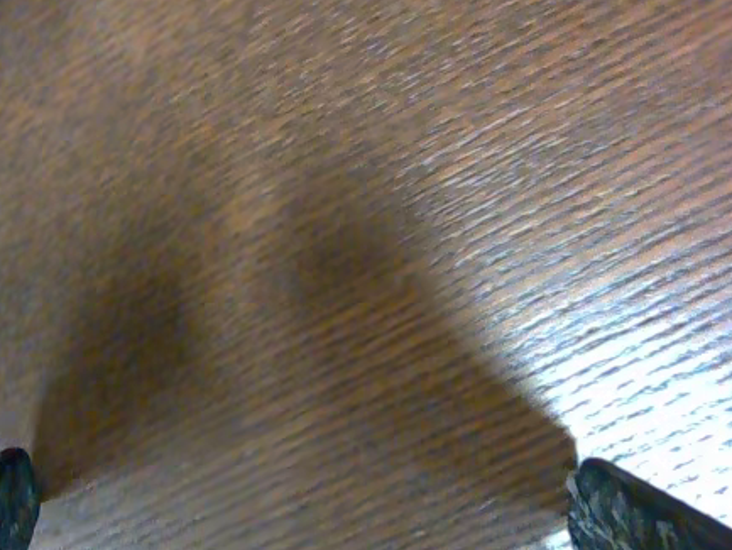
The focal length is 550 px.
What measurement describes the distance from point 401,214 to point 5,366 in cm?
7.4

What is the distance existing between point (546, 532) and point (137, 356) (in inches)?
3.15

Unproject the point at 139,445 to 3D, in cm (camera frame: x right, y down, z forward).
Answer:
(-4.0, 3.0, 9.4)

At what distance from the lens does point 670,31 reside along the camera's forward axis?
9.5cm

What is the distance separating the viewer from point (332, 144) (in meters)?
0.092

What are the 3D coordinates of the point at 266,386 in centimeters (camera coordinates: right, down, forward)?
(-1.8, 2.0, 9.5)

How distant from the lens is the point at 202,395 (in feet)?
0.308

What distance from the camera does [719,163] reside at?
0.098 metres

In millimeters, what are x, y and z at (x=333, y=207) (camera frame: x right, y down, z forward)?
(-6, -11, 93)

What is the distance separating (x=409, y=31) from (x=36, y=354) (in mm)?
84

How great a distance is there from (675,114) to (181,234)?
8.5 centimetres

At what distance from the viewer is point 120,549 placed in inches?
3.75

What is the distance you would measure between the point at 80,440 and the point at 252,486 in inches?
1.26

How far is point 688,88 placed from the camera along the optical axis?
0.317ft

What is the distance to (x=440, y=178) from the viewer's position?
94 millimetres

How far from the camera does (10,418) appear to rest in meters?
0.091

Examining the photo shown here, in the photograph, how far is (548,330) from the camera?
0.098 metres
